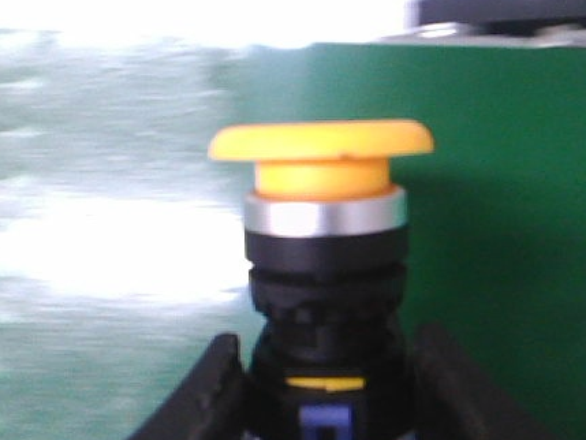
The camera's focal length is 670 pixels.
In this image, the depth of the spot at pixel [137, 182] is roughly 19.5cm.
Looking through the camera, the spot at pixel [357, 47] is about 19.6cm away.
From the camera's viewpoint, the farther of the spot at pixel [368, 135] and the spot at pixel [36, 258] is the spot at pixel [36, 258].
